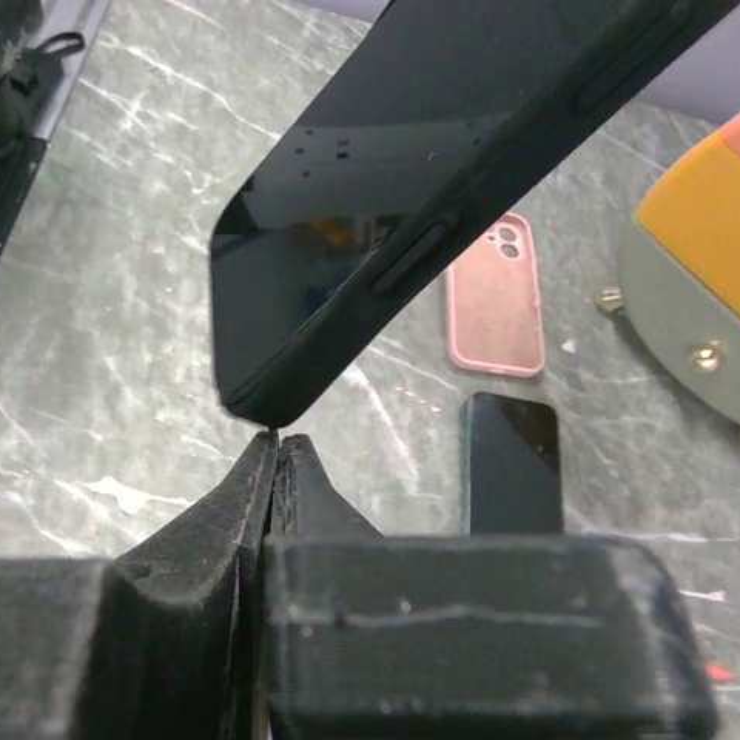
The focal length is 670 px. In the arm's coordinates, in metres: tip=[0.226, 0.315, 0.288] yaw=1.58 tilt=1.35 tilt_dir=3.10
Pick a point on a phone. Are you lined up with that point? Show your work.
Phone: pixel (512, 443)
Where the gripper would land if lowered vertically: (283, 450)
Error right in the picture ≈ 0.215 m
Error up in the picture ≈ 0.119 m
Picture right, in the arm's axes = (cos(yaw), sin(yaw)) = (cos(1.58), sin(1.58)) = (-0.009, 1.000)
Picture up, in the arm's axes = (-sin(yaw), cos(yaw)) = (-1.000, -0.009)
Move = error right × picture right + error up × picture up = 0.215 × (-0.009, 1.000) + 0.119 × (-1.000, -0.009) = (-0.121, 0.214) m
New position = tip + move = (0.226, 0.315) + (-0.121, 0.214) = (0.105, 0.529) m
Distance to move = √((-0.121)² + 0.214²) = 0.246 m
Lined up (within 0.02 m)? 0.246 ≥ 0.02, so no
